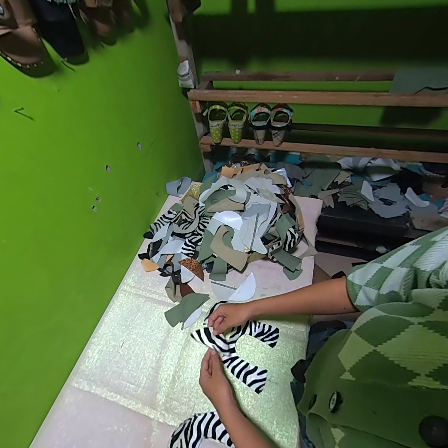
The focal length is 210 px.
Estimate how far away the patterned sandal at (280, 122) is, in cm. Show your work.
Endpoints: (283, 103), (276, 146)
Physical span ≈ 16.8 cm
Apparent span = √((283 - 276)² + (146 - 103)²) = 44 px
Distance from the camera = focal length · physical span / apparent span = 210 · 16.8 / 44 = 80.2 cm
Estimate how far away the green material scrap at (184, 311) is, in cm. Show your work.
Endpoints: (169, 324), (205, 293)
Physical span ≈ 14.4 cm
Apparent span = √((205 - 169)² + (324 - 293)²) = 48 px
Distance from the camera = focal length · physical span / apparent span = 210 · 14.4 / 48 = 63.0 cm
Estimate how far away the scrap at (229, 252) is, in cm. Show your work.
Endpoints: (215, 233), (243, 269)
Physical span ≈ 14.2 cm
Apparent span = √((243 - 215)² + (269 - 233)²) = 46 px
Distance from the camera = focal length · physical span / apparent span = 210 · 14.2 / 46 = 64.8 cm
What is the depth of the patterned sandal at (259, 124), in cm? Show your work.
Endpoints: (263, 103), (257, 144)
Physical span ≈ 16.5 cm
Apparent span = √((263 - 257)² + (144 - 103)²) = 41 px
Distance from the camera = focal length · physical span / apparent span = 210 · 16.5 / 41 = 84.5 cm
